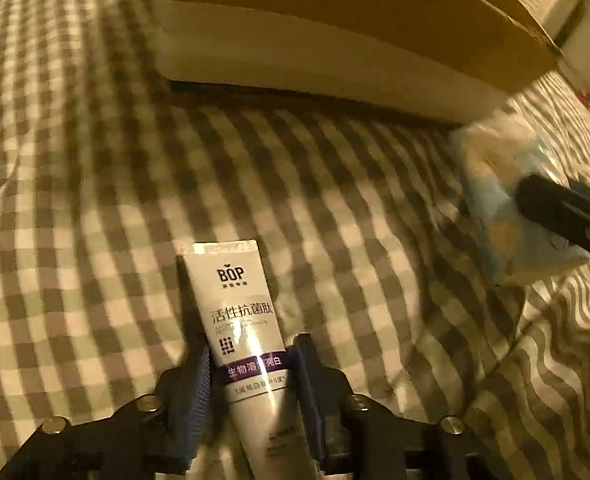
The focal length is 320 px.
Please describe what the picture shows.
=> The picture shows a white BOP tube between the black jaws of a gripper on a checkered cloth, with a cardboard box behind it and a light blue plastic package beside another dark gripper part on the right.
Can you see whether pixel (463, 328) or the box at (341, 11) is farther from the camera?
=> pixel (463, 328)
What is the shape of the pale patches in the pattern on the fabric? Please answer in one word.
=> Square
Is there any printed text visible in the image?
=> Yes, there is.
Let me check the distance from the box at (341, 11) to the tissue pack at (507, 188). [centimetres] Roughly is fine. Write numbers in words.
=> nine centimetres
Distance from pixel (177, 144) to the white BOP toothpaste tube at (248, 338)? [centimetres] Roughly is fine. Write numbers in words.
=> nine centimetres
